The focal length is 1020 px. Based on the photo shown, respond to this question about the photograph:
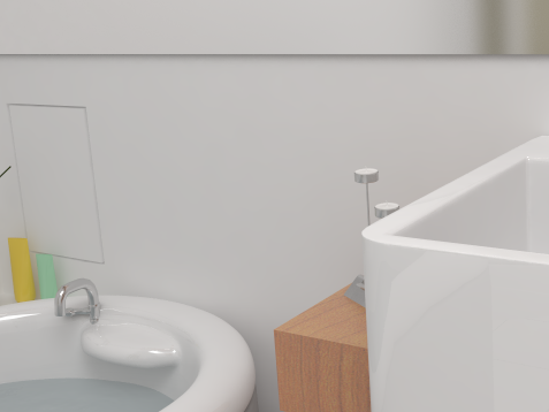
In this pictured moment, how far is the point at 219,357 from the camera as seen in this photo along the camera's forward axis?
170 cm

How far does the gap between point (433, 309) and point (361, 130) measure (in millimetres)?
678

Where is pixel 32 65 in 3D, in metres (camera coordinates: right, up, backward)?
(-0.50, 0.29, -2.09)

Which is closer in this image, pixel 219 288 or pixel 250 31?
pixel 250 31

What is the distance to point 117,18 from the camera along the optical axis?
1.91 m

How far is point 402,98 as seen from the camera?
162cm

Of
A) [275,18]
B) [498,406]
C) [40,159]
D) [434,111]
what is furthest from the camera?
[40,159]

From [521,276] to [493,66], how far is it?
0.62 meters

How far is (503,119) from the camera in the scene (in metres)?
1.53

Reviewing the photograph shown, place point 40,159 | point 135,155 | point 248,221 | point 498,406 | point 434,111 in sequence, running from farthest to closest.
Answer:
point 40,159 → point 135,155 → point 248,221 → point 434,111 → point 498,406

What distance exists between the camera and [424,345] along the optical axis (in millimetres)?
1056

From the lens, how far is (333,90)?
66.6 inches

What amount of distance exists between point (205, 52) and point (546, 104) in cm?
62

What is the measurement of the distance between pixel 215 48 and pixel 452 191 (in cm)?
70

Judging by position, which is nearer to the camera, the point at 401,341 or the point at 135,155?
the point at 401,341

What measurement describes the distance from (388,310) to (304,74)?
73 centimetres

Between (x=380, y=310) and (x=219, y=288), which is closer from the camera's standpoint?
(x=380, y=310)

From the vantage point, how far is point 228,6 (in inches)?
69.2

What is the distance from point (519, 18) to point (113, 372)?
1020 mm

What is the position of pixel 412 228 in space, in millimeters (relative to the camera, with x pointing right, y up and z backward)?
(151, -25, -1126)

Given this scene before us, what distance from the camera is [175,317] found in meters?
1.89

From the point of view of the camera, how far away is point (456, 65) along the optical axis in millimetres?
1554

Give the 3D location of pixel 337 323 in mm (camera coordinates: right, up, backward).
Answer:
(87, -164, -1425)
